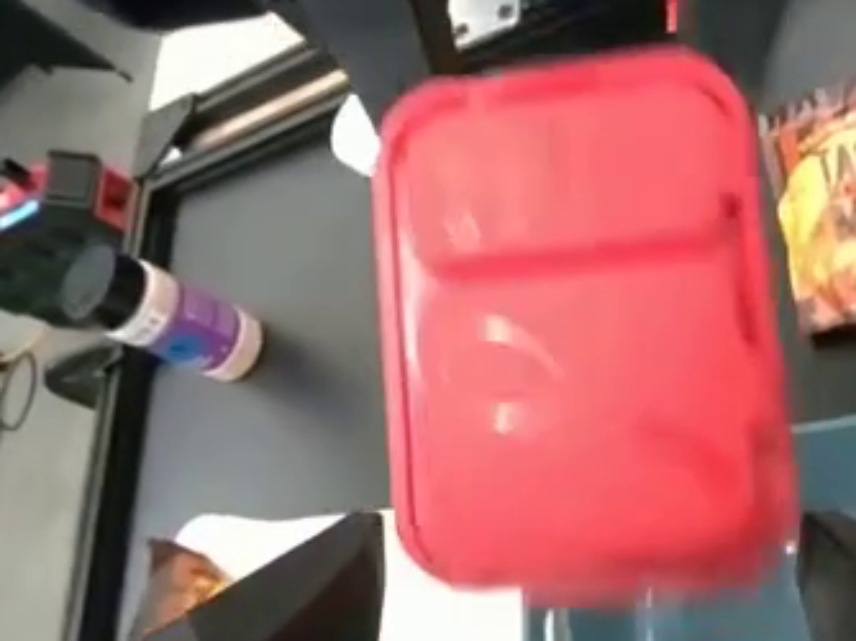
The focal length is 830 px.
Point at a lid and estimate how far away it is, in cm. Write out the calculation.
Location: (585, 316)
Edge pixels: (557, 62), (602, 604)
Size in the image = √((602 − 557)² + (604 − 62)²) = 544 px
True size ≈ 6.8 cm
Distance = focal length × true size / size in the image = 830 × 6.8 / 544 = 10.4 cm
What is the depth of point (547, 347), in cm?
9.9
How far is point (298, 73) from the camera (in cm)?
58.3
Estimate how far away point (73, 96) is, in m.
2.616
